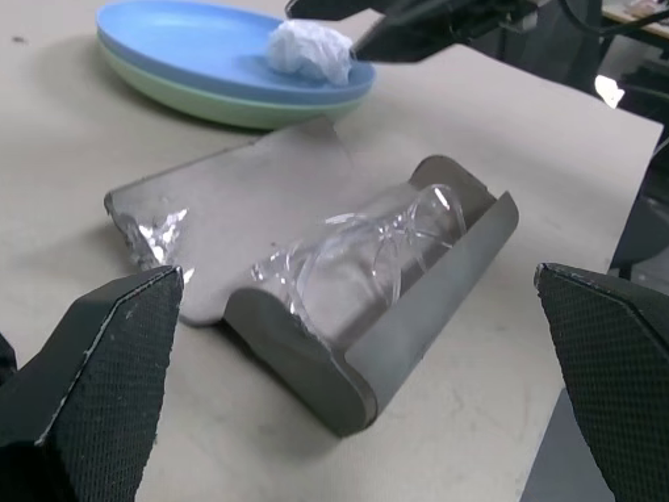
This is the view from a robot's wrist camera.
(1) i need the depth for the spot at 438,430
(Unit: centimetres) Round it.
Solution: 16 cm
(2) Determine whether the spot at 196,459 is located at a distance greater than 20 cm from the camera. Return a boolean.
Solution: False
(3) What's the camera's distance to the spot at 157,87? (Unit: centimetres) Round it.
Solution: 26 cm
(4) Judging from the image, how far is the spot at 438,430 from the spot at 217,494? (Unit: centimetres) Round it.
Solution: 7 cm
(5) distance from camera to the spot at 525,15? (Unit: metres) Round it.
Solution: 0.25 m
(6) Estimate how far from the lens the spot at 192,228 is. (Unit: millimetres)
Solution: 187 mm
